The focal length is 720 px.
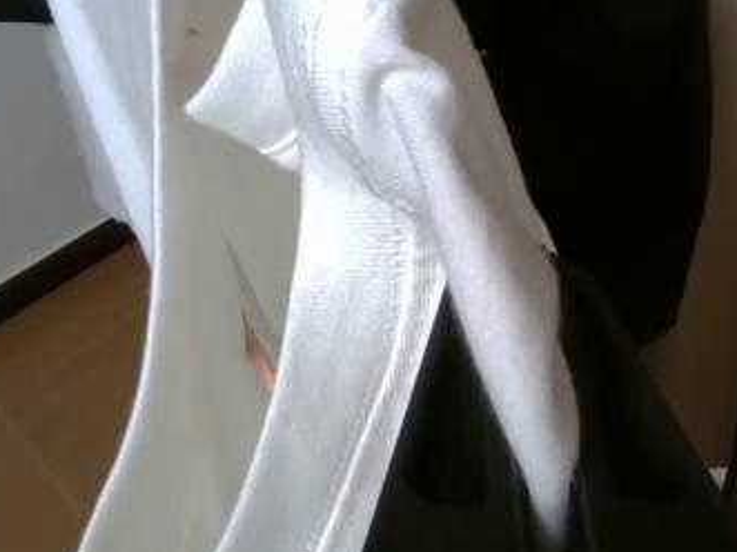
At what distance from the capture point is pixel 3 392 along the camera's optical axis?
5.946 feet

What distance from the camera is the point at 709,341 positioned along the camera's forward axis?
3.317ft

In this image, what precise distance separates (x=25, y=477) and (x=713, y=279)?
1.434 meters

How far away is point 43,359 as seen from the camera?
1.883 metres

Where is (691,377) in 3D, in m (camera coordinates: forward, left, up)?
(1.077, -0.515, -0.161)

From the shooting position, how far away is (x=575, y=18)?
0.508m

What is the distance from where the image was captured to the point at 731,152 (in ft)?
2.586

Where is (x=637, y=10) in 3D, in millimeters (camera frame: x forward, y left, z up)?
(504, -196, 193)

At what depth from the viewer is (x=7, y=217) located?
185.4 cm

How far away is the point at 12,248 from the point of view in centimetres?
188.9

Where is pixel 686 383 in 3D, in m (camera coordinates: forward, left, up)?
(1.092, -0.515, -0.174)

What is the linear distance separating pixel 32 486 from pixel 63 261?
629 mm

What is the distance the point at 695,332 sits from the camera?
101.4 centimetres

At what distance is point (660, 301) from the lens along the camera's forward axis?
0.631 meters
